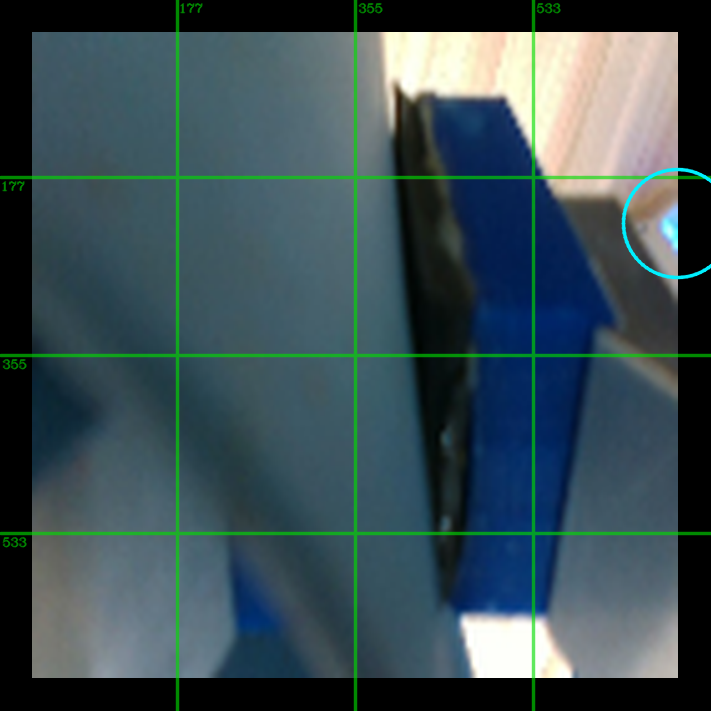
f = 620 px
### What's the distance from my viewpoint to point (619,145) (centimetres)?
64.6cm

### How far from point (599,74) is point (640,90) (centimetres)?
4.3cm

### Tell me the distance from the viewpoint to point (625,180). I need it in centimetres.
66.1cm

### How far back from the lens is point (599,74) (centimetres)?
62.0cm

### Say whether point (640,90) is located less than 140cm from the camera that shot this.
yep

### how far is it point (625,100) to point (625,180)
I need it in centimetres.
6.4cm

